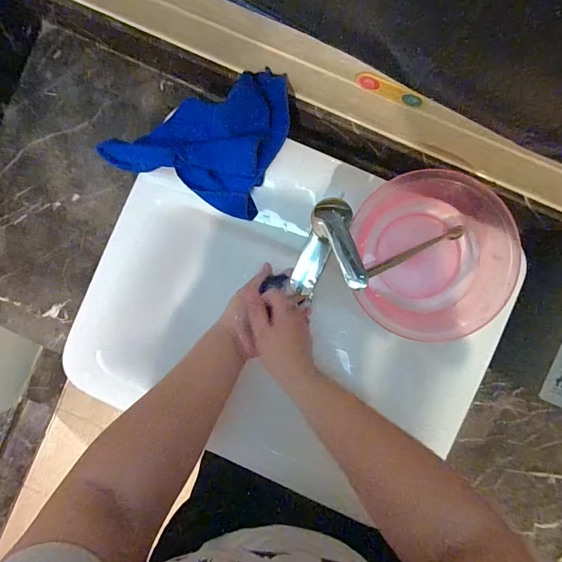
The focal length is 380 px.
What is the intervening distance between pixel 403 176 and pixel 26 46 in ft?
2.124

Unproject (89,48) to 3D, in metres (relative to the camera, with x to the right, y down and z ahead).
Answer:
(-0.324, -0.395, 0.627)

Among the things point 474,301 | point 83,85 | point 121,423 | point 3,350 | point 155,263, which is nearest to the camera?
point 121,423

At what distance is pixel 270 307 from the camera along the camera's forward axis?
1.598 feet

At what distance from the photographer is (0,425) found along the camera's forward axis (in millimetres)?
1347

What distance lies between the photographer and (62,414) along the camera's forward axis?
1.418m

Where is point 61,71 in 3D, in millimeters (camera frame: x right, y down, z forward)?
(-373, -358, 635)

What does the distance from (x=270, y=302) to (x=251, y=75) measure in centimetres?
30.5

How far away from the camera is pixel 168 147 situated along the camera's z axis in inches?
20.68

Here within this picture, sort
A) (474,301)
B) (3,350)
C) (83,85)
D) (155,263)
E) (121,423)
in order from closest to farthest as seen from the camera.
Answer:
1. (121,423)
2. (474,301)
3. (155,263)
4. (83,85)
5. (3,350)

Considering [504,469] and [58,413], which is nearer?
[504,469]

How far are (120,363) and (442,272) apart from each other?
490 millimetres

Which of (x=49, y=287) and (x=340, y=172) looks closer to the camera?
(x=340, y=172)

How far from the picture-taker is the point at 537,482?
0.645 metres

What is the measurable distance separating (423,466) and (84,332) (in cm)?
46.7

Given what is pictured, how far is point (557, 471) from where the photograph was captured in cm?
64.6

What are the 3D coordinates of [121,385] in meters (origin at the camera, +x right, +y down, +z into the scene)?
(-0.242, 0.157, 0.593)

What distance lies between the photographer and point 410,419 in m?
0.568

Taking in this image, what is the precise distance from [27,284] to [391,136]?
25.46 inches

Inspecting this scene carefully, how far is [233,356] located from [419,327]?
24.8 cm

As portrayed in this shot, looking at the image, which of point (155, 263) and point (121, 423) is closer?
point (121, 423)

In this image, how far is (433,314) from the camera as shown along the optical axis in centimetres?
50.8

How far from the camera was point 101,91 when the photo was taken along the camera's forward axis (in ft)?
2.093
